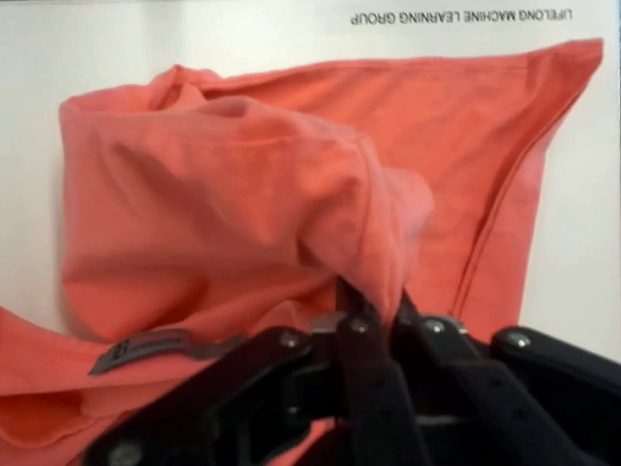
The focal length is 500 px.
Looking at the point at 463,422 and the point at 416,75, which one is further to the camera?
the point at 416,75

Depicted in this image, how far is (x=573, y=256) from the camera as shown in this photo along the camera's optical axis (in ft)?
1.210

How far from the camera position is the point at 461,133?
0.339 meters

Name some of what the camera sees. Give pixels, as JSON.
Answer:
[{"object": "sweatshirt", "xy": [201, 191]}]

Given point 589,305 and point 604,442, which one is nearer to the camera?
point 604,442

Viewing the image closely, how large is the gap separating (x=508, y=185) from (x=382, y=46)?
121mm

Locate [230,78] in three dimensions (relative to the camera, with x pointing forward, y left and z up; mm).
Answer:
(289, 47, 89)

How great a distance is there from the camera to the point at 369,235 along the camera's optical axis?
0.148 metres

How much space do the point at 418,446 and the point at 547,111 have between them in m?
0.320

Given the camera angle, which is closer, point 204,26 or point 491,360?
point 491,360

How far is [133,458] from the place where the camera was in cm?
8.2

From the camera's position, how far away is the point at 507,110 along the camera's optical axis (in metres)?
0.344

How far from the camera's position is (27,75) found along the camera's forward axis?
0.270 m

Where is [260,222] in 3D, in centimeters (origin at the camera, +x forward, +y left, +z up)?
(15.9, 1.6, 0.3)

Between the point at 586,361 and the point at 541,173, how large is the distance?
25.8 centimetres

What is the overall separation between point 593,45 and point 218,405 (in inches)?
13.79

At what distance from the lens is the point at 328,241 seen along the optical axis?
0.154 m

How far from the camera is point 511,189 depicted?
1.122 ft
